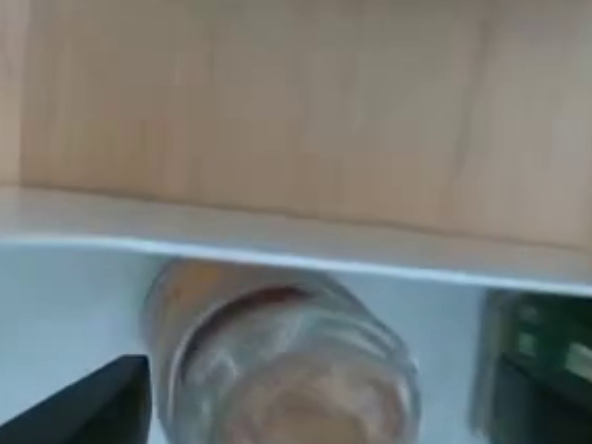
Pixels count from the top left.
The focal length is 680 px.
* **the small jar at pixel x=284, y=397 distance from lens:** 9.5 cm
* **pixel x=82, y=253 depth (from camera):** 14.0 cm
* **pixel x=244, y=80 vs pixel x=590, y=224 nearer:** pixel x=244, y=80
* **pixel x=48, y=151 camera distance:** 13.5 cm
